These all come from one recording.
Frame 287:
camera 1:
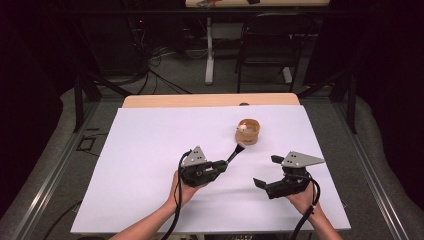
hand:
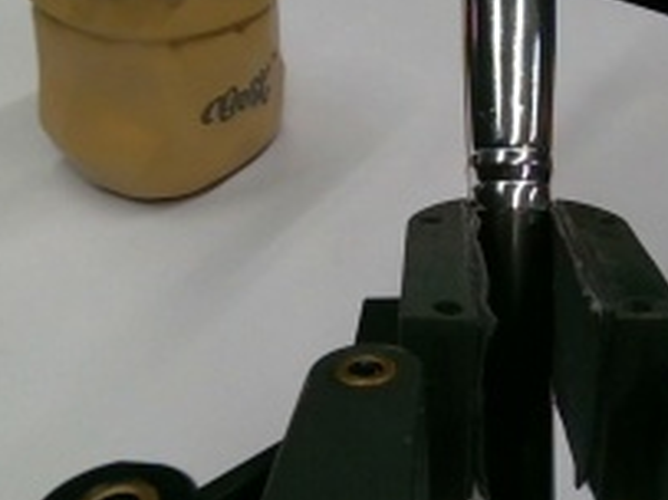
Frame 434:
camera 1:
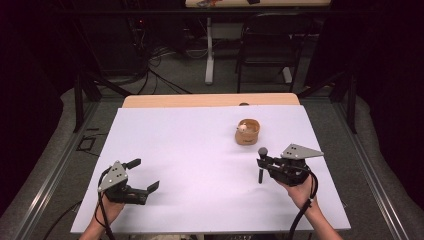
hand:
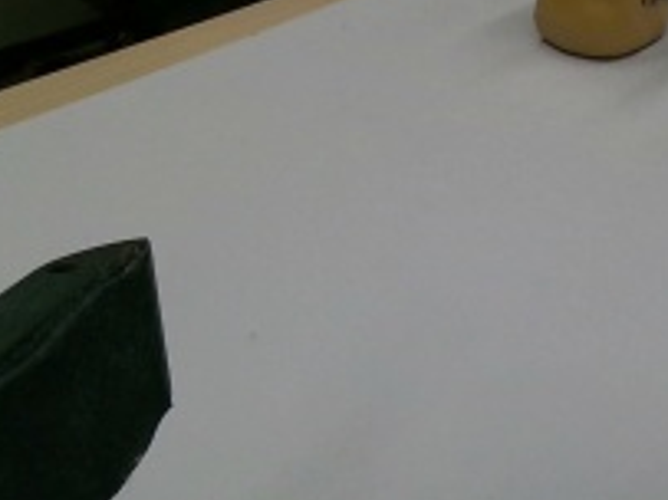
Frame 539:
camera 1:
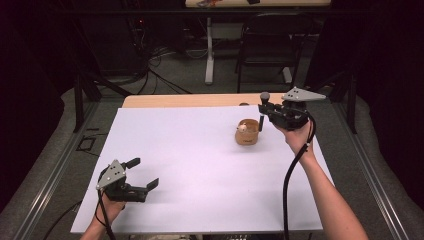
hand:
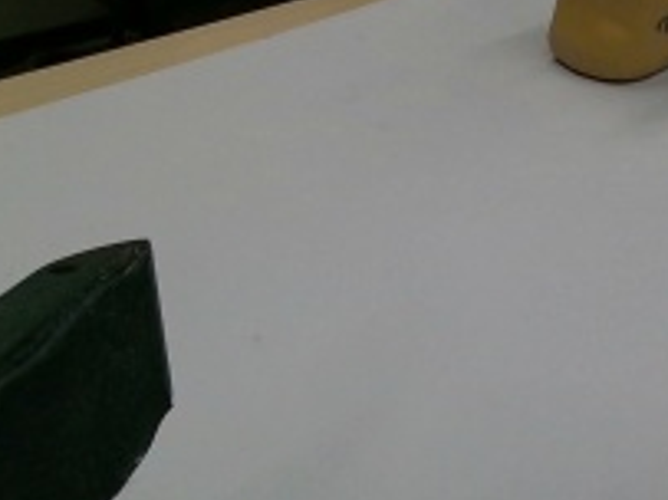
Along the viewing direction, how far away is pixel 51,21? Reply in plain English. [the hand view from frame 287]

Pixel 51,21 appears at a camera distance of 9.1in.

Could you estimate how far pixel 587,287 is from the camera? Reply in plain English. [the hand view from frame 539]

The camera is separated from pixel 587,287 by 9.9in.

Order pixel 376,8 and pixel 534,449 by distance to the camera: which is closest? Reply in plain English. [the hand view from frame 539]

Of pixel 376,8 and pixel 534,449, the camera is closer to pixel 534,449.

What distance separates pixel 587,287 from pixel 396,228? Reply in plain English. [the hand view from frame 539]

The real-world distance between pixel 587,287 and pixel 396,228 is approximately 3.2in.

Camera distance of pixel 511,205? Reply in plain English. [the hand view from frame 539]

The estimated depth of pixel 511,205 from the camera is 11.7in.

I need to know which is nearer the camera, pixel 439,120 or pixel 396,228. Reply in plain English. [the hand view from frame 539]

Checking pixel 439,120 against pixel 396,228, the one with less depth is pixel 396,228.

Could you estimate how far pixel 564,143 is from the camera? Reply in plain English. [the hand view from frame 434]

Looking through the camera, pixel 564,143 is about 12.7in away.

